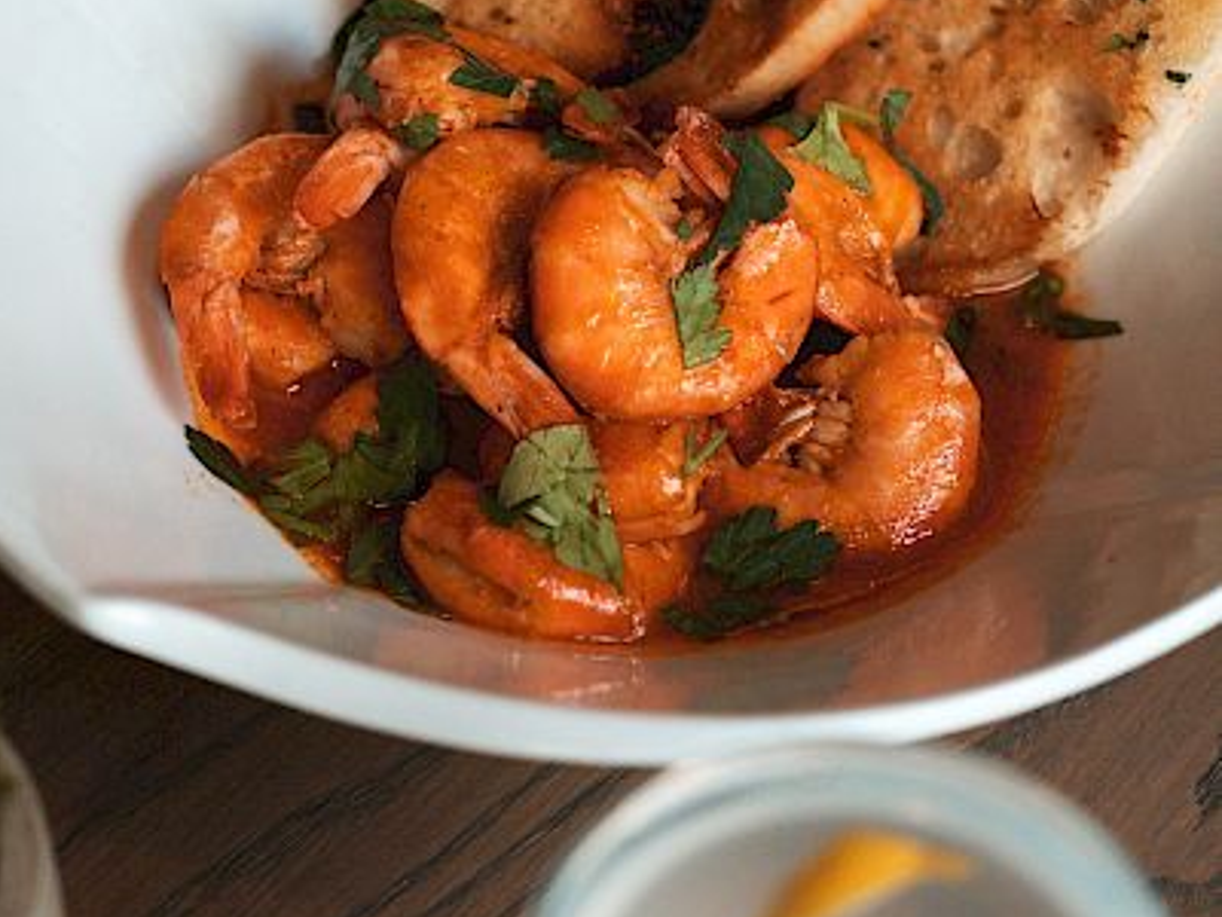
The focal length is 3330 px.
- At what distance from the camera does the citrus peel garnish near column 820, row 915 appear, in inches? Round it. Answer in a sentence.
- The distance between the lens and the citrus peel garnish near column 820, row 915 is 17 inches.
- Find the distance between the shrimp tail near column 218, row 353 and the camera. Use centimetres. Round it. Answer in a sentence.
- Looking through the camera, the shrimp tail near column 218, row 353 is about 56 centimetres away.
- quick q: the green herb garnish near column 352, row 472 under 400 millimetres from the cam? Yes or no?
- no
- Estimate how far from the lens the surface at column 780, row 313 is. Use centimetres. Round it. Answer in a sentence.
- From the viewpoint of this photo, the surface at column 780, row 313 is 55 centimetres away.
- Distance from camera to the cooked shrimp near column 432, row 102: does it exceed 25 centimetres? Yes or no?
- yes
